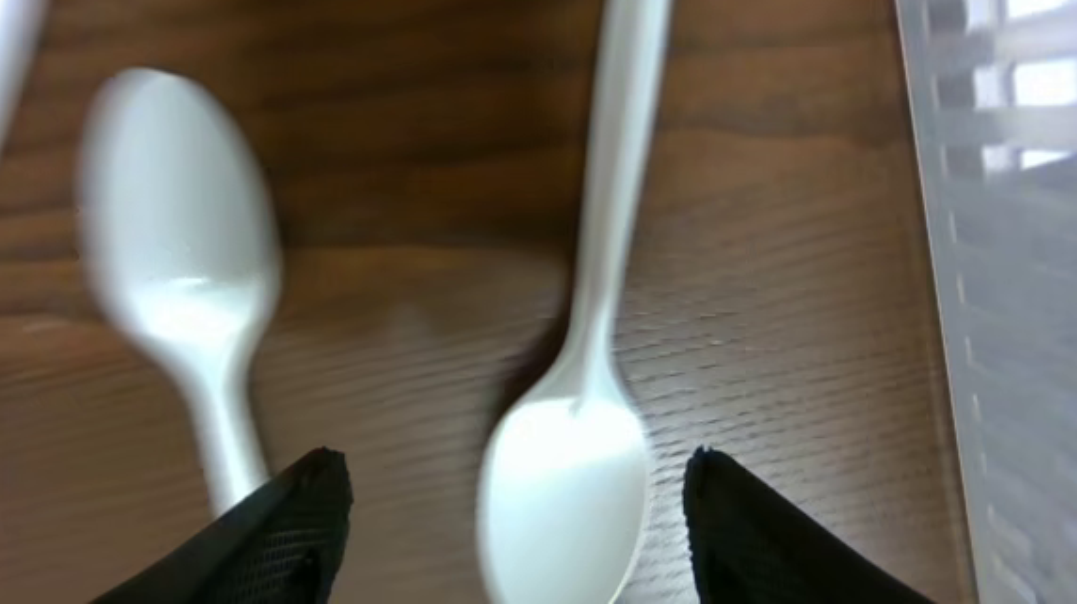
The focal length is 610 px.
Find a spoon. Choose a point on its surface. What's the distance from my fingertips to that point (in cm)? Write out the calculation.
Where the fingertips would meet: pixel (502, 482), depth ≈ 9.5 cm
Spoon: pixel (179, 245), depth ≈ 13.0 cm
Forward = object depth - fingertip depth = 13.0 - 9.5 = 3.5 cm
Right of the fingertips ≈ -6.9 cm
Down from the fingertips ≈ -3.8 cm
Total distance = √(forward² + right² + down²) = √(3.5² + (-6.9)² + (-3.8)²) = 8.6 cm
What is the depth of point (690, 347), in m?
0.139
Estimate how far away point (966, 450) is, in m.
0.144
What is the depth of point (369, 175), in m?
0.131
